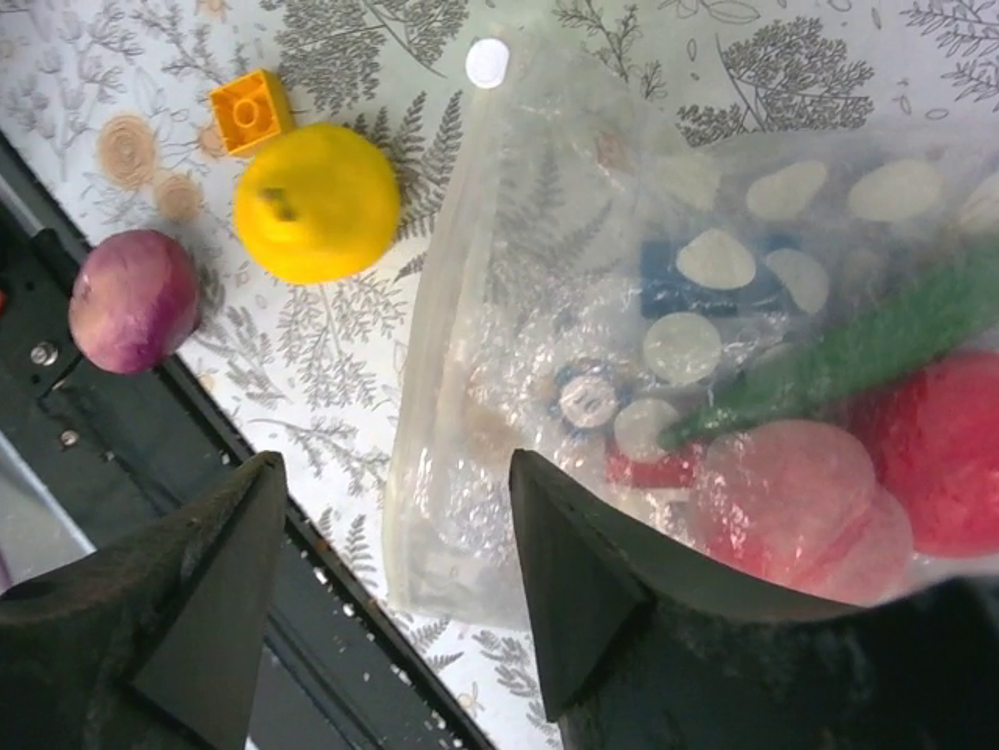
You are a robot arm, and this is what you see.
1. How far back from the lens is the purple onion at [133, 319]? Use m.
0.327 meters.
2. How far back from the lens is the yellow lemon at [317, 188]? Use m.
0.280 meters.
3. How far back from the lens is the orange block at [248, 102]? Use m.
0.329 meters.
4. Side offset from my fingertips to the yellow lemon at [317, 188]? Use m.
Left by 0.033 meters.
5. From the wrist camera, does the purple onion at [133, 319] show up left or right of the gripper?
Left.
